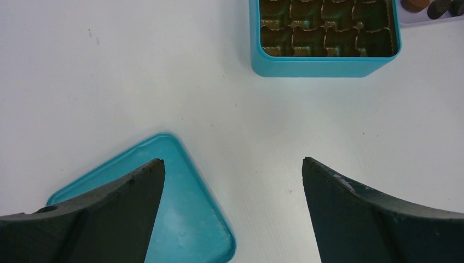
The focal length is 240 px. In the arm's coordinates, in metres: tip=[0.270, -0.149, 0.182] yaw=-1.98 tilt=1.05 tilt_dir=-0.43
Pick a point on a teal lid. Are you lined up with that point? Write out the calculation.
Teal lid: pixel (186, 219)
Going straight down, the gripper lands at: (229, 167)
Gap right in the image ≈ -0.055 m
Gap up in the image ≈ -0.066 m
Image right, in the arm's axes = (cos(yaw), sin(yaw)) = (cos(-1.98), sin(-1.98)) = (-0.398, -0.917)
Image up, in the arm's axes = (-sin(yaw), cos(yaw)) = (0.917, -0.398)
Move = gap right × image right + gap up × image up = -0.055 × (-0.398, -0.917) + (-0.066) × (0.917, -0.398) = (-0.039, 0.077) m
Goal = tip + move = (0.270, -0.149) + (-0.039, 0.077) = (0.231, -0.072) m
Length of the move = √((-0.039)² + 0.077²) = 0.086 m
Lined up (within 0.02 m)? 0.086 ≥ 0.02, so no
